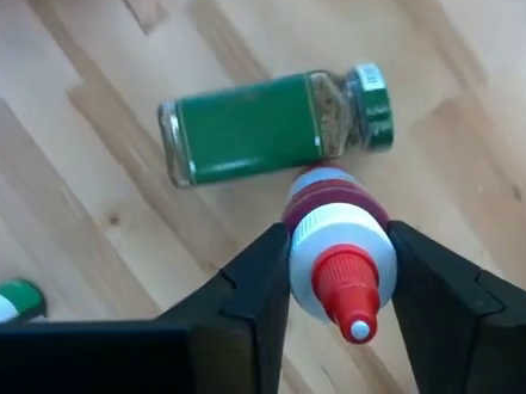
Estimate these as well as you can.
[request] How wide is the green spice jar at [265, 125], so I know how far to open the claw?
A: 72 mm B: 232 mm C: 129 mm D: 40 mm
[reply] D: 40 mm
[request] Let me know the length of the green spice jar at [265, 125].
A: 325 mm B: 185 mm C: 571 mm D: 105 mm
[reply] D: 105 mm
